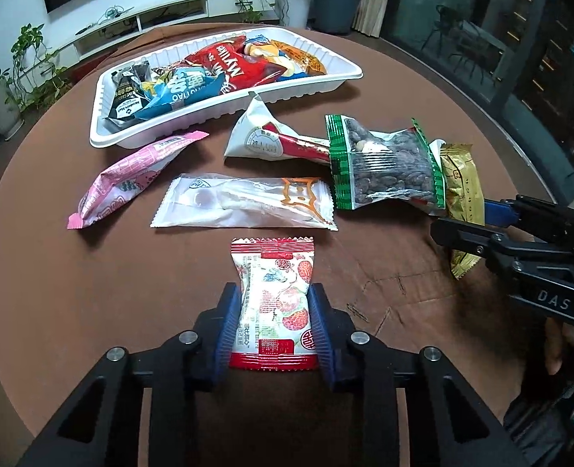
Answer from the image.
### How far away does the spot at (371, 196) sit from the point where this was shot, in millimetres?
about 149 millimetres

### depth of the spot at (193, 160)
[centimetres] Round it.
about 18 centimetres

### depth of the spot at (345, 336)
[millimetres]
about 83 millimetres

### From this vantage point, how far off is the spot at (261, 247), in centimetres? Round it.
about 15 centimetres

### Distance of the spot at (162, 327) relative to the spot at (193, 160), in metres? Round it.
about 0.13 metres

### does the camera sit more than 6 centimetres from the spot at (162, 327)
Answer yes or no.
yes

